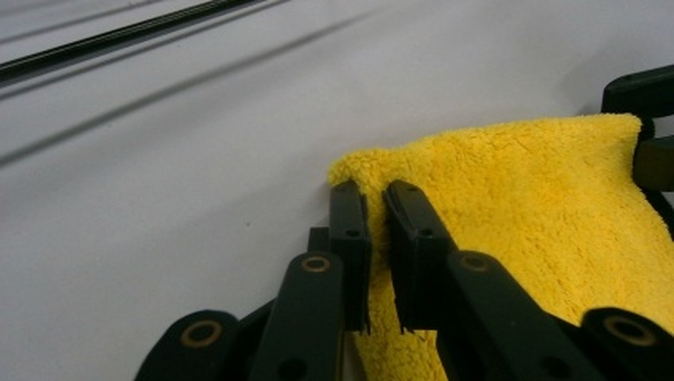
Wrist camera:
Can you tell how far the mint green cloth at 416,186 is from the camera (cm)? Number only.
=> Mint green cloth not found
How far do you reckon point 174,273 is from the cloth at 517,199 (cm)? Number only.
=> 11.1
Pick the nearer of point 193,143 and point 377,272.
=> point 377,272
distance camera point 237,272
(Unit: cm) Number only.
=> 10.4
